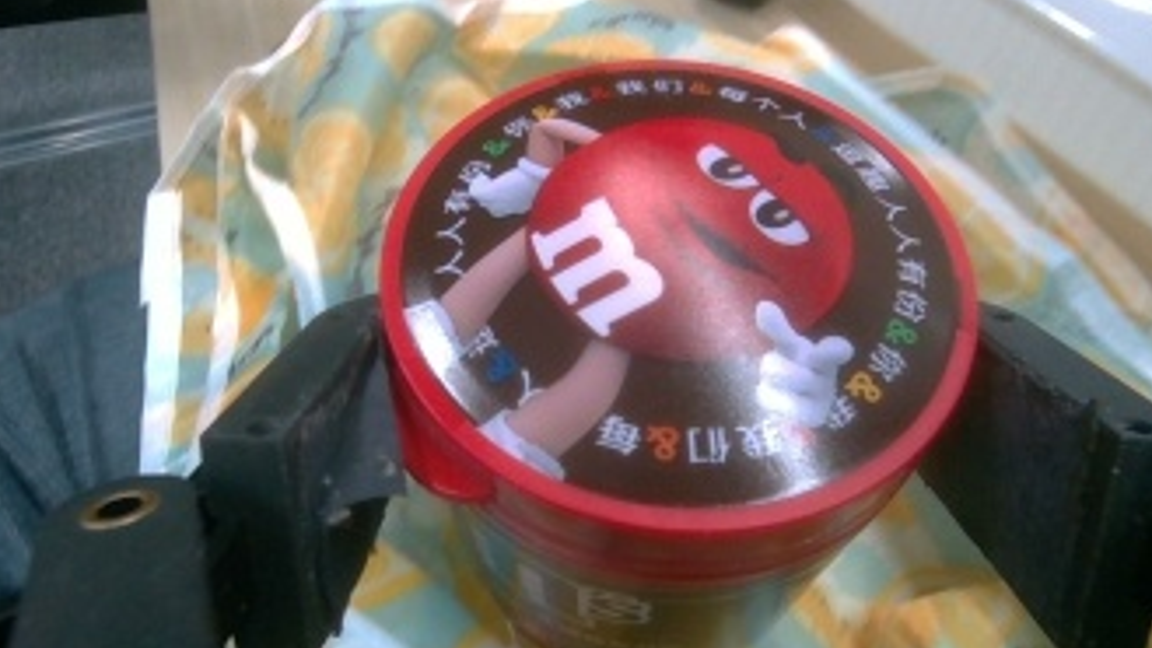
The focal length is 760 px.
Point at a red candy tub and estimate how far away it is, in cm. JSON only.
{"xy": [681, 309], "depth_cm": 8.0}
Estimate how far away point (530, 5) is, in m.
0.26
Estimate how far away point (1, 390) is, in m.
0.31
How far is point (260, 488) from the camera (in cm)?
6.6
